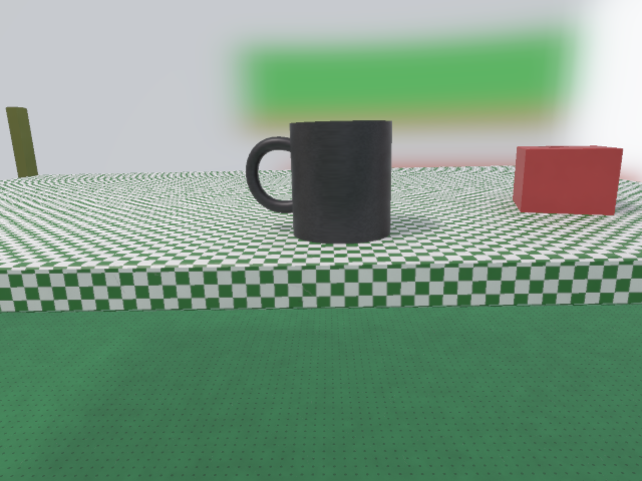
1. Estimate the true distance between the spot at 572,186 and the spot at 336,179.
229 mm.
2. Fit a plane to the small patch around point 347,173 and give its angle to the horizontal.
90 deg.
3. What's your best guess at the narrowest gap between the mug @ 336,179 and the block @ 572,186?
144 mm.
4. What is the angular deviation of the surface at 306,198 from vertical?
0 deg.
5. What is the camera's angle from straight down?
76 deg.
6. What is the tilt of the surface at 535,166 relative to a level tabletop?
90 deg.
